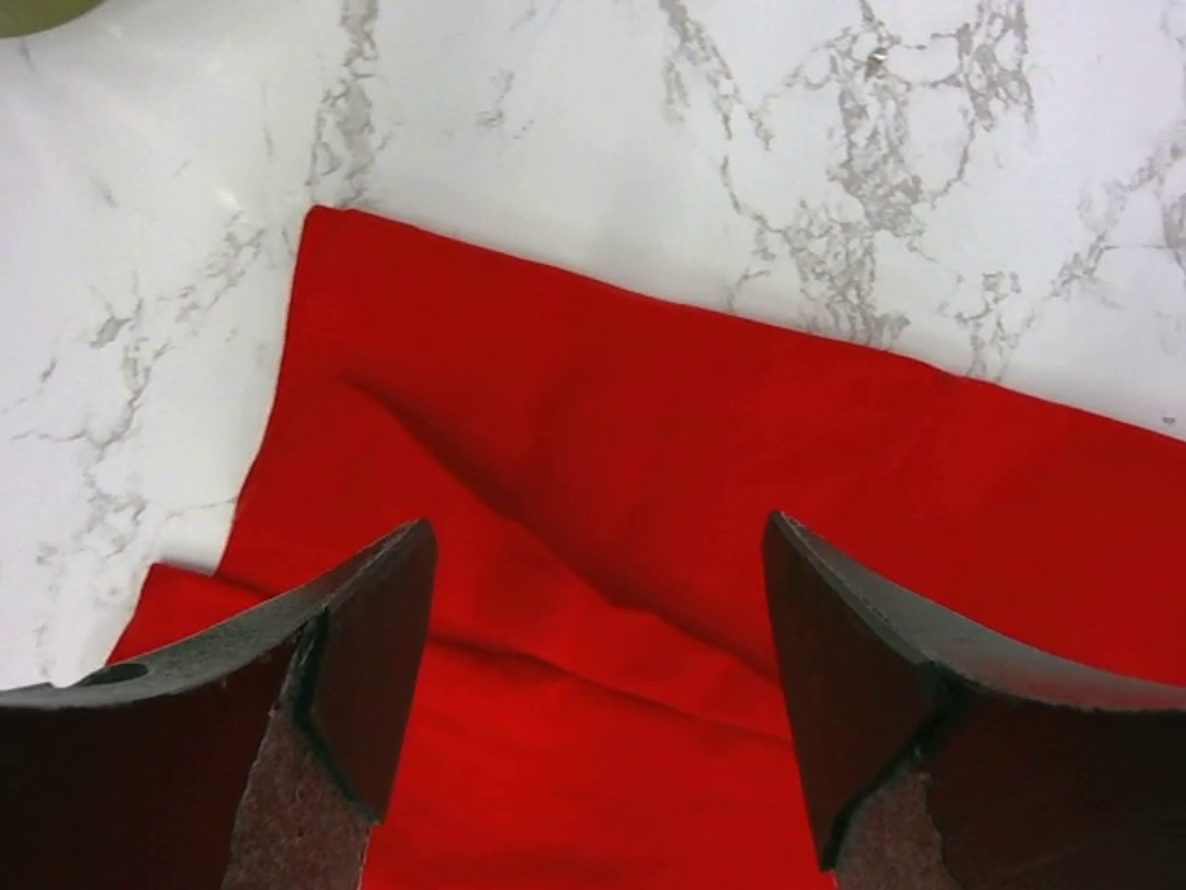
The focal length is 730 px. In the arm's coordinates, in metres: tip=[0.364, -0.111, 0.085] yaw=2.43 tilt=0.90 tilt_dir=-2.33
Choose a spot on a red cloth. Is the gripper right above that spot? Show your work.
Red cloth: at (595, 440)
Where the gripper would land: (584, 514)
Error right in the picture ≈ 0.004 m
Error up in the picture ≈ 0.022 m
Picture right, in the arm's axes = (cos(yaw), sin(yaw)) = (cos(2.43), sin(2.43)) = (-0.757, 0.653)
Picture up, in the arm's axes = (-sin(yaw), cos(yaw)) = (-0.653, -0.757)
Move = error right * picture right + error up * picture up = 0.004 * (-0.757, 0.653) + 0.022 * (-0.653, -0.757) = (-0.017, -0.014) m
Goal = tip + move = (0.364, -0.111) + (-0.017, -0.014) = (0.347, -0.125) m
Distance to move = sqrt((-0.017)^2 + (-0.014)^2) = 0.022 m
Lined up (within 0.02 m)? 0.022 >= 0.02, so no
